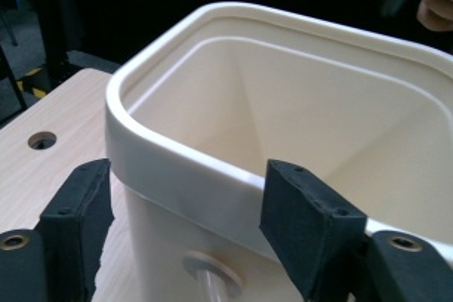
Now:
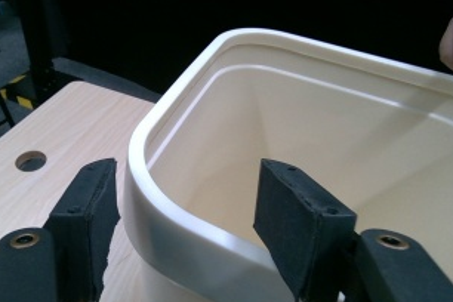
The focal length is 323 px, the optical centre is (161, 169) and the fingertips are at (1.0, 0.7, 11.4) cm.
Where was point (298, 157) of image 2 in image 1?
[279, 124]
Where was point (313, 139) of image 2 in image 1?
[290, 105]
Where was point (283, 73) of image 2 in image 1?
[261, 44]
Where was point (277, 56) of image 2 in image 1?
[255, 29]
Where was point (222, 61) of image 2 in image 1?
[203, 33]
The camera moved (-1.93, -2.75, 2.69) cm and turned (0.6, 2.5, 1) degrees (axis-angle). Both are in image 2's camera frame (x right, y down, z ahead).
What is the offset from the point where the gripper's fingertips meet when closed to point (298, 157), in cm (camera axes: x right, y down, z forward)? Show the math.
Match in image 1: (279, 124)
Lens distortion: small
With the camera's turn undone = (279, 124) rotated by (-0.6, -2.5, -1) degrees = (262, 126)
Shift in x = 262 - 298 = -36 px
Pixels from centre = 262 - 161 = 101 px
Depth = (focal length * move right - pixels from centre * move ahead) / shift = (323 * (-1.93) - 101 * 2.69) / (-36) = (-623.39 - 271.69) / (-36) = -895.08 / (-36) = 24.9 cm
Right of the camera = (x - centre x) * depth / focal length = (298 - 161) * 24.9 / 323 = 10.6 cm
Down from the camera = (y - centre y) * depth / focal length = (157 - 169) * 24.9 / 323 = -0.9 cm
From the fingertips = (right, down, depth) - fingertips = (10.6, -0.9, 24.9) - (1.0, 0.7, 11.4) = (9.6, -1.6, 13.5) cm
Would the fingertips close on that exact spot? no
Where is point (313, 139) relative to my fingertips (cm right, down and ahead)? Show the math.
Match in image 1: (290, 105)
Lens distortion: small
With the camera's turn undone = (290, 105) rotated by (-0.6, -2.5, -1) degrees = (273, 107)
Shift in x = 273 - 313 = -40 px
Pixels from centre = 273 - 161 = 112 px
Depth = (focal length * move right - pixels from centre * move ahead) / shift = (323 * (-1.93) - 112 * 2.69) / (-40) = (-623.39 - 301.28) / (-40) = -924.67 / (-40) = 23.1 cm
Right of the camera = (x - centre x) * depth / focal length = (313 - 161) * 23.1 / 323 = 10.9 cm
Down from the camera = (y - centre y) * depth / focal length = (139 - 169) * 23.1 / 323 = -2.1 cm
From the fingertips = (right, down, depth) - fingertips = (10.9, -2.1, 23.1) - (1.0, 0.7, 11.4) = (9.9, -2.8, 11.7) cm
Would the fingertips close on that exact spot? no
